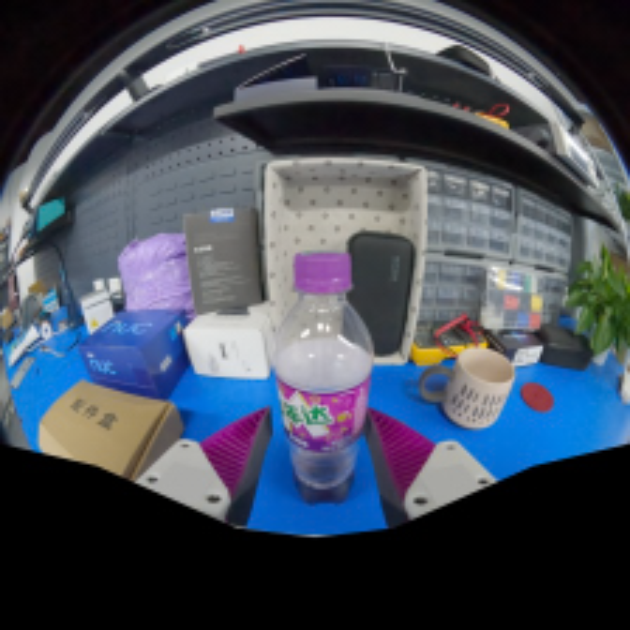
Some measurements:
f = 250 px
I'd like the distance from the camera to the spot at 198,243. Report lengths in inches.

15.5 in

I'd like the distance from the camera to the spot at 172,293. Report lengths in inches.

17.4 in

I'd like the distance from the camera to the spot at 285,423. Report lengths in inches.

6.0 in

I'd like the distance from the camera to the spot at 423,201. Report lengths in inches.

12.6 in

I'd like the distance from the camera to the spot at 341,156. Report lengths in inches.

20.2 in

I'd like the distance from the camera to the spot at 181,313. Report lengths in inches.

16.5 in

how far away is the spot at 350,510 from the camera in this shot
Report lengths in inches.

7.4 in

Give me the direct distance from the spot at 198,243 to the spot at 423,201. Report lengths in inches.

15.1 in

